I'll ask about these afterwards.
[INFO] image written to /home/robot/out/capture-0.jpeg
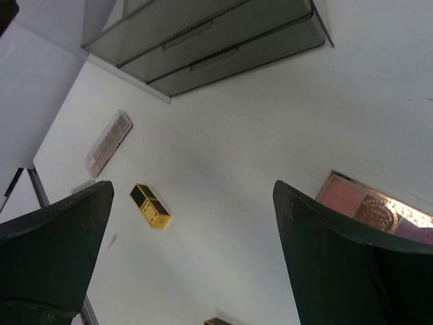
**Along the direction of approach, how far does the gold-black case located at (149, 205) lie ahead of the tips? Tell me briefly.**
Approx. 11.5 centimetres.

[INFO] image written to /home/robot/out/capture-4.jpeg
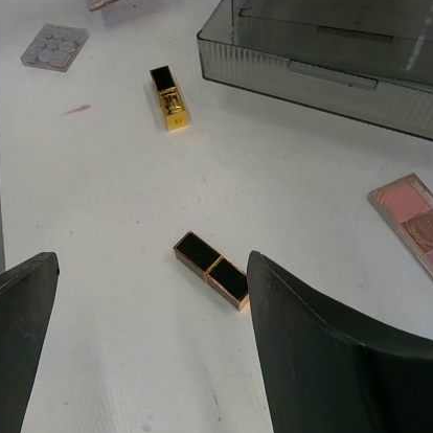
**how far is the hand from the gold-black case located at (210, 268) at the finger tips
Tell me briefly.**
Close to 19.5 centimetres.

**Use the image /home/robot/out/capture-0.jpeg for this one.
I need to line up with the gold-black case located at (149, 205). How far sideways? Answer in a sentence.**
My estimate is 7.2 centimetres left.

